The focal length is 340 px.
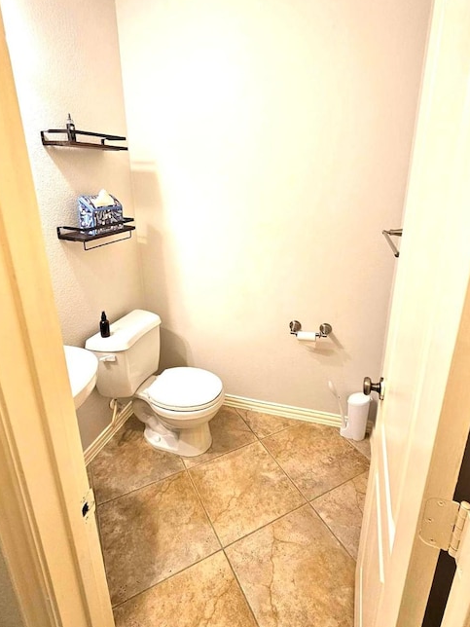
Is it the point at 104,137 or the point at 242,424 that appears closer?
the point at 104,137

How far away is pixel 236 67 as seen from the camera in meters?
1.61

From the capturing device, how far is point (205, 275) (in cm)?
210

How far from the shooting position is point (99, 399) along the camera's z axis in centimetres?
202

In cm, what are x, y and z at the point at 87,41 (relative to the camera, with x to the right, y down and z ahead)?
(-72, -132, 151)

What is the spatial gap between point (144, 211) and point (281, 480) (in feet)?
5.58

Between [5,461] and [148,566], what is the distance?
1.29m

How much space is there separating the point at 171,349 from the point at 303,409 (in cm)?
95

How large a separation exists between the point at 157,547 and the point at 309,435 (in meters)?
1.02

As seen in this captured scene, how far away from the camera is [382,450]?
3.32 ft

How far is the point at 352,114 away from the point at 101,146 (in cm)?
123

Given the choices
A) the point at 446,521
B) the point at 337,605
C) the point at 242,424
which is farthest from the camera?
the point at 242,424

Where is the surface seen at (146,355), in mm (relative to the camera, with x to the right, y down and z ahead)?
(-517, 235, 2014)

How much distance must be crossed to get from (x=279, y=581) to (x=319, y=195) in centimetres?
170

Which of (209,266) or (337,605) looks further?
(209,266)

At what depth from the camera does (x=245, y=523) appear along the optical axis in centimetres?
167

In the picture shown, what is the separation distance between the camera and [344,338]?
1.99 metres

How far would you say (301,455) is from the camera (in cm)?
204

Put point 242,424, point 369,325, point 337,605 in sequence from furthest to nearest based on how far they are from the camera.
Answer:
point 242,424
point 369,325
point 337,605

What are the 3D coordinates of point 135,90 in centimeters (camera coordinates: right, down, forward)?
(-56, -125, 178)

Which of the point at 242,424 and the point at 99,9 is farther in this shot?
the point at 242,424

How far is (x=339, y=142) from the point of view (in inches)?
63.6

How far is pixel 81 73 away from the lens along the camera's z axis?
1508 mm
